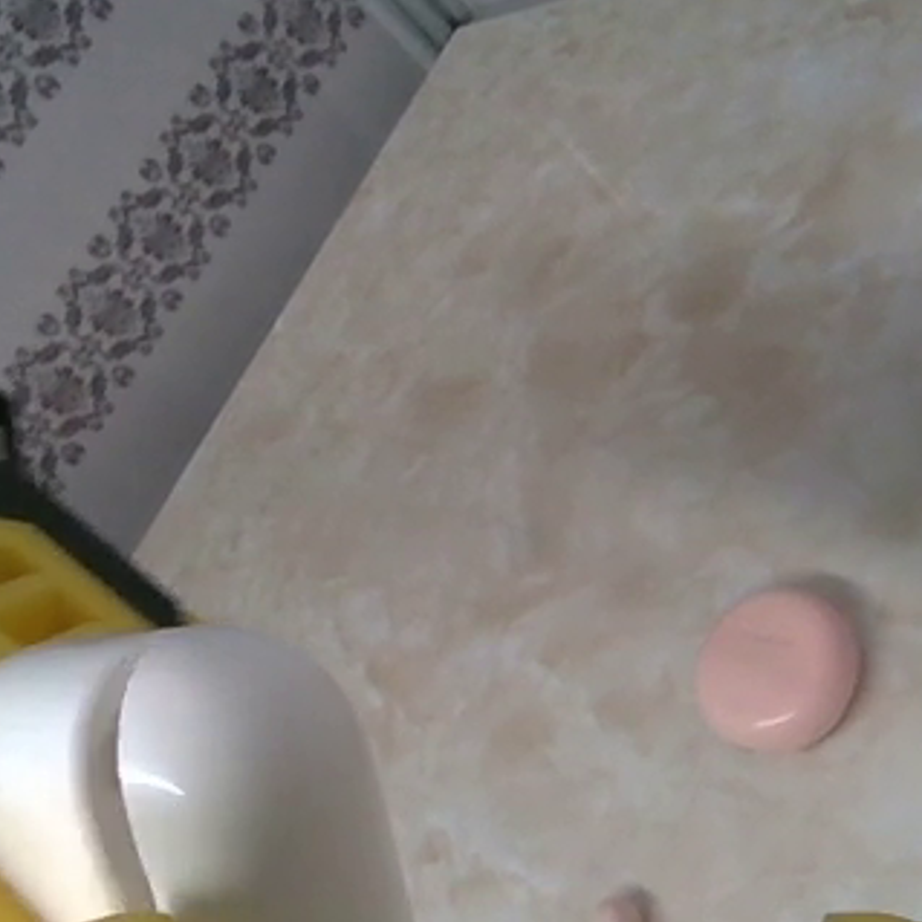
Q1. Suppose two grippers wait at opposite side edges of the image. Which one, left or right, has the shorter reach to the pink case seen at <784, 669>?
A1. right

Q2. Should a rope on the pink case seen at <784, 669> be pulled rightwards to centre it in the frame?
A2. no

